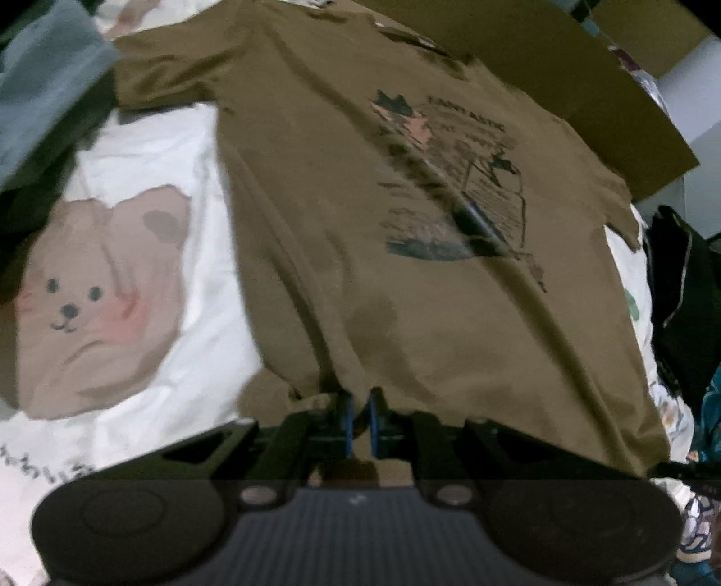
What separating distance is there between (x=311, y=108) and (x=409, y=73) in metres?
0.167

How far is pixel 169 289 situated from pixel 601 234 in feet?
1.617

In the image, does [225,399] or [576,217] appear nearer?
[225,399]

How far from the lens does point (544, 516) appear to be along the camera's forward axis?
0.046m

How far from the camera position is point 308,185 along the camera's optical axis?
235 millimetres

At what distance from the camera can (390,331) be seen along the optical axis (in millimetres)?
218

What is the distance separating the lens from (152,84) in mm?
206

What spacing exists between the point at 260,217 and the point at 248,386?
0.110m

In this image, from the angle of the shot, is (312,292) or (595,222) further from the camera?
(595,222)

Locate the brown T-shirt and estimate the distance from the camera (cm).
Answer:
[406,280], 23.5 cm

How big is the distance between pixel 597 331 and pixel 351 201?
28.9cm

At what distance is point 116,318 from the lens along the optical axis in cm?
17.3

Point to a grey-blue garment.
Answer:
(41, 104)

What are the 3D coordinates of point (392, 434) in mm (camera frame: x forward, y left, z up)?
(99, -11, -36)

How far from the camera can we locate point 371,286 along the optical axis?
0.223m

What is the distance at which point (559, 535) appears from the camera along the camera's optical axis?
4.0 cm

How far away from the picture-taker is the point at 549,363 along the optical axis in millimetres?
249

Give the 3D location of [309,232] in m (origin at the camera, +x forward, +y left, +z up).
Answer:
(0.221, 0.033, 0.056)

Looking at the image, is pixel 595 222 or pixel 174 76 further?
pixel 595 222
